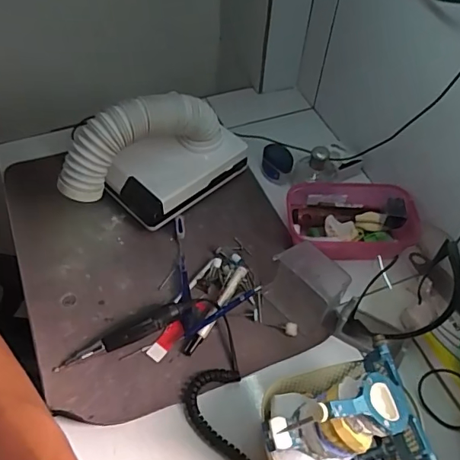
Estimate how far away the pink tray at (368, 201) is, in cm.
73.6
